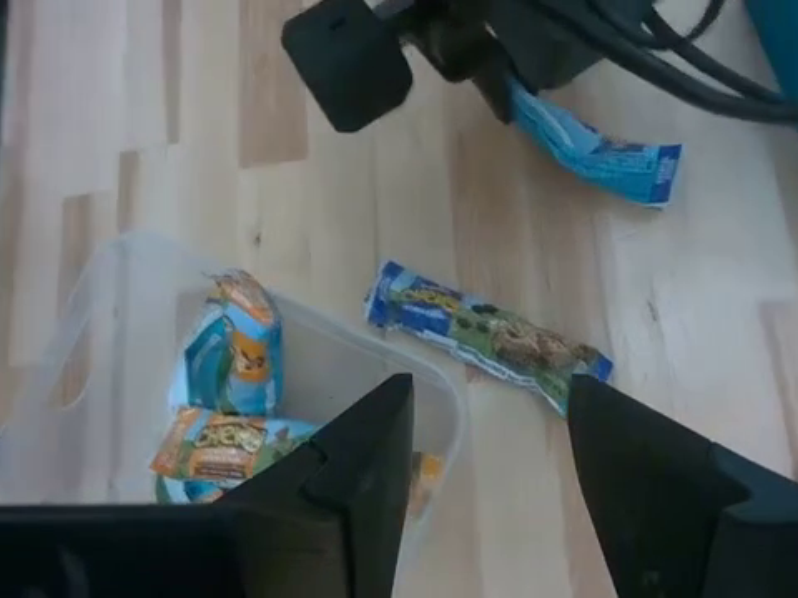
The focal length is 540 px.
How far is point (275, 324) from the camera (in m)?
0.228
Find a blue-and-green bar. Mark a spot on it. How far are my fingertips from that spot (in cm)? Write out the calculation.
Where the fingertips would meet: pixel (493, 395), depth ≈ 10.9 cm
Blue-and-green bar: pixel (479, 339), depth ≈ 28.1 cm
Ahead = object depth - fingertip depth = 28.1 - 10.9 = 17.2 cm
Right of the fingertips ≈ 1.0 cm
Down from the fingertips ≈ 0.1 cm
Distance = √(ahead² + right² + down²) = √(17.2² + 1.0² + 0.1²) = 17.2 cm
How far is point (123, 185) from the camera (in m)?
0.358
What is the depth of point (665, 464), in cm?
6.9
